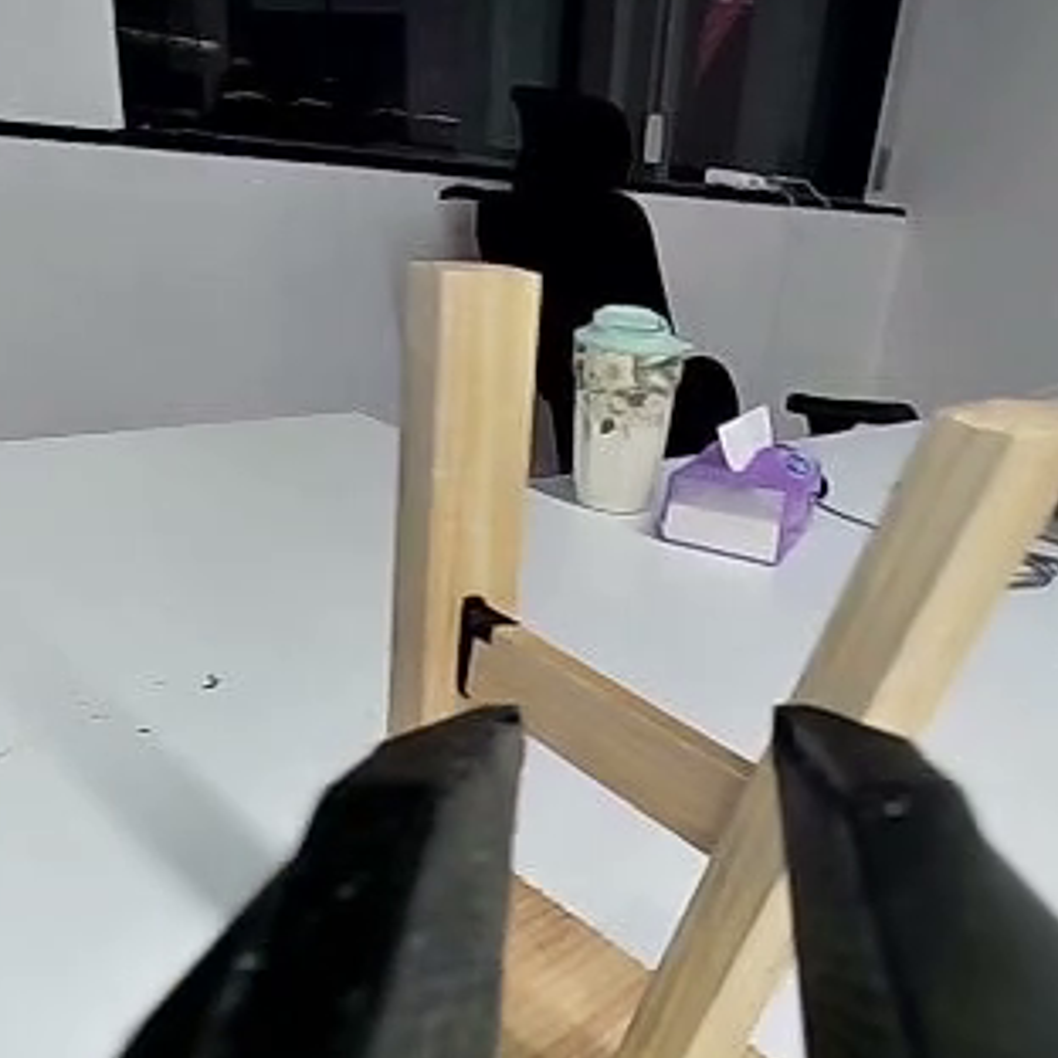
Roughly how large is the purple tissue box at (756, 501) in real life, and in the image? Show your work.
Actual size ≈ 10.4 cm
Edge pixels: (673, 480), (811, 515)
Size in pixels = √((811 - 673)² + (515 - 480)²) = 142 px
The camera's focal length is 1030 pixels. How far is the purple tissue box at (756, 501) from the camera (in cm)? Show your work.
Depth = focal length · actual size / size in pixels = 1030 · 10.4 / 142 = 75.4 cm
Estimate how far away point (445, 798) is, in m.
0.077
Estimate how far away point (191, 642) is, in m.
0.544
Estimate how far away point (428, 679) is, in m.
0.295
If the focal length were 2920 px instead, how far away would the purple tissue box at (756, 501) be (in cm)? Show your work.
Depth = focal length · actual size / size in pixels = 2920 · 10.4 / 142 = 213.9 cm
